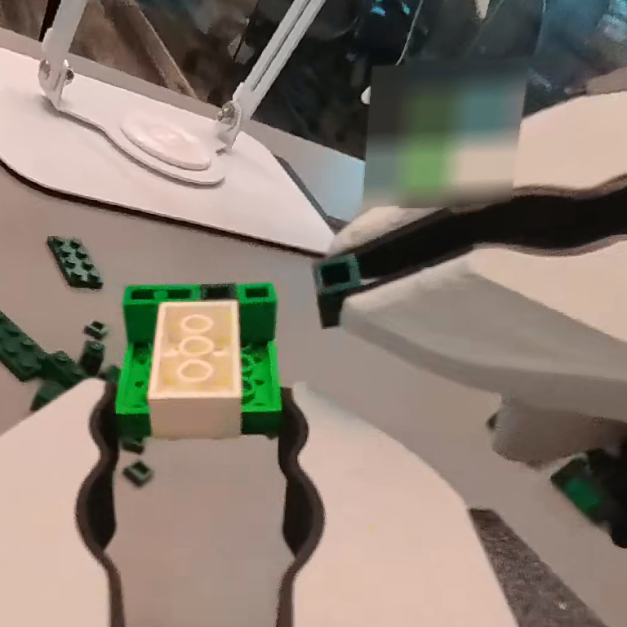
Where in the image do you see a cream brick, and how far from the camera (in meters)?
(195,366), 0.118 meters

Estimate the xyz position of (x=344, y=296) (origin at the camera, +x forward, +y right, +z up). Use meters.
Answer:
(0.120, 0.004, 0.001)

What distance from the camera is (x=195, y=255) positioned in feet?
1.17

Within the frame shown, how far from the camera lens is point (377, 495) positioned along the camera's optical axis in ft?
0.31

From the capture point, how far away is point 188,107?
0.54 meters

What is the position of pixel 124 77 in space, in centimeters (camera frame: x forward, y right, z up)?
(52.0, -14.8, 17.1)

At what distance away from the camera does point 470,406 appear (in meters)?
0.39

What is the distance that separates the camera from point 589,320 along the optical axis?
108 millimetres

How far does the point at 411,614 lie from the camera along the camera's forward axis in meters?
0.07

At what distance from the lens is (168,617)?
0.563 feet

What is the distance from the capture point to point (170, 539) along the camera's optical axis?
0.19 metres
